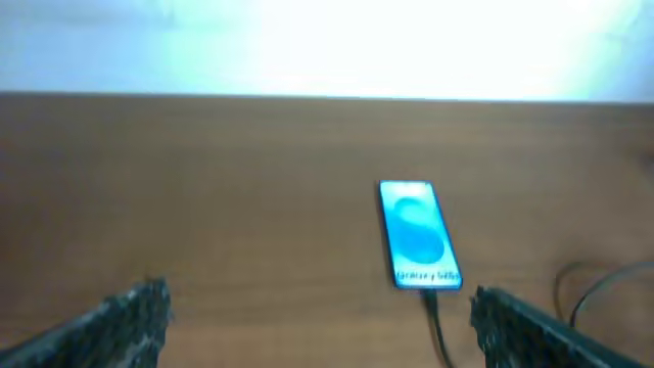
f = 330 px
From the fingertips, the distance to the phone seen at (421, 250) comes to 31 cm.
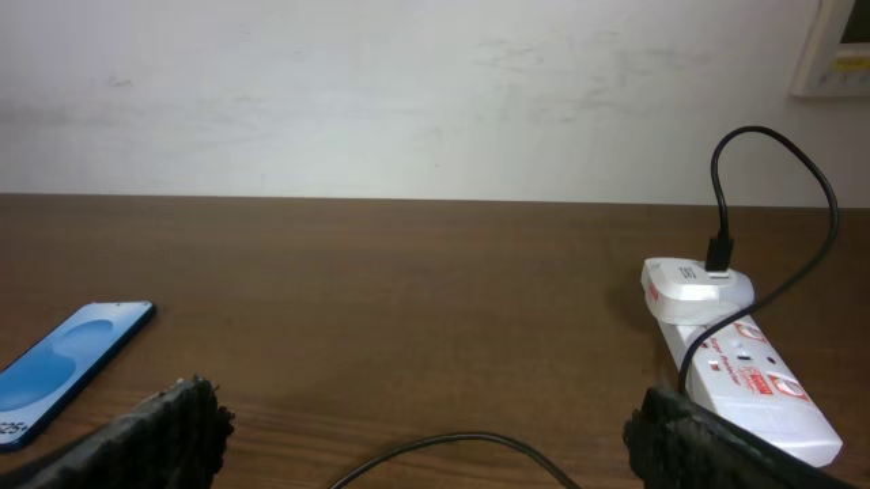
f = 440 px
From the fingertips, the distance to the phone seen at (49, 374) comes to 40 cm.
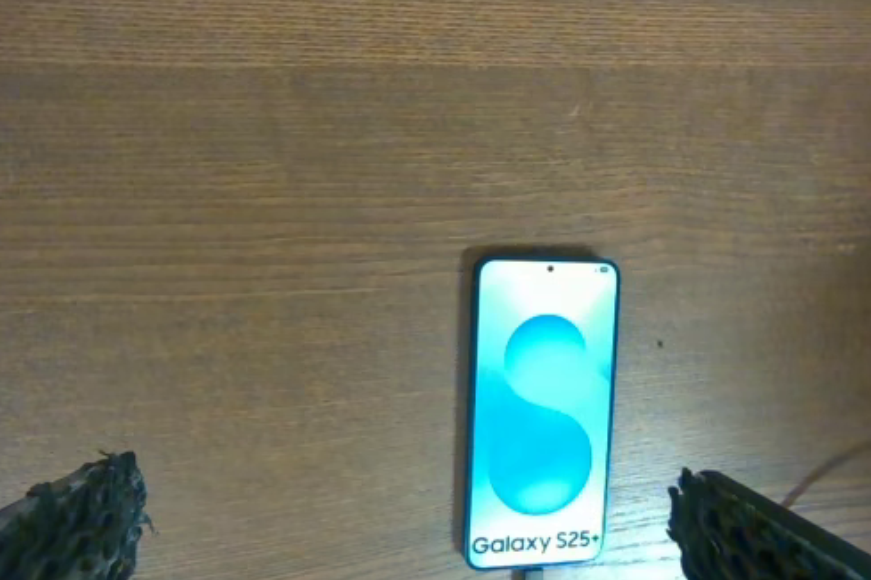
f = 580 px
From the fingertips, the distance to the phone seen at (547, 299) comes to 20 cm.
